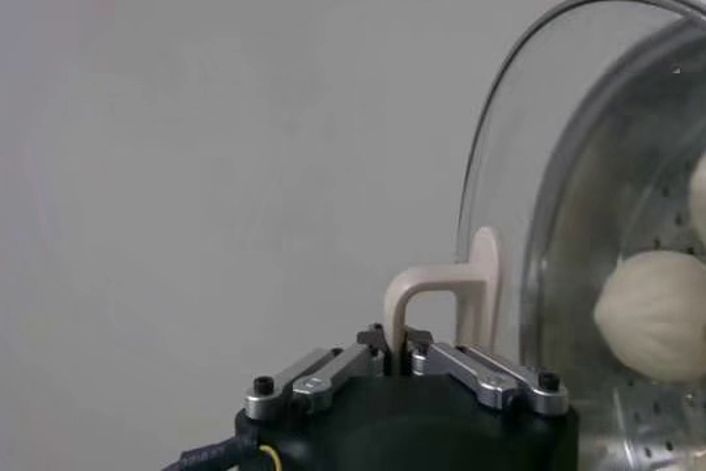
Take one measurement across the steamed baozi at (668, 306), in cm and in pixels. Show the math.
True size: about 7.4 cm
Endpoints: (640, 372), (691, 256)
Apparent size = sqrt((691 - 640)^2 + (372 - 256)^2) = 127 px
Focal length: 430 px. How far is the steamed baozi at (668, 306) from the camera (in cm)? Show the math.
Distance from the camera = focal length * true size / apparent size = 430 * 7.4 / 127 = 25.1 cm
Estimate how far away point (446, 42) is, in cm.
50.1
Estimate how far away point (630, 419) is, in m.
0.29
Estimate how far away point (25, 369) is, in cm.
57.3
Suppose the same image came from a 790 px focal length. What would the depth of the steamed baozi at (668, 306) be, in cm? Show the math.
Distance from the camera = focal length * true size / apparent size = 790 * 7.4 / 127 = 46.0 cm
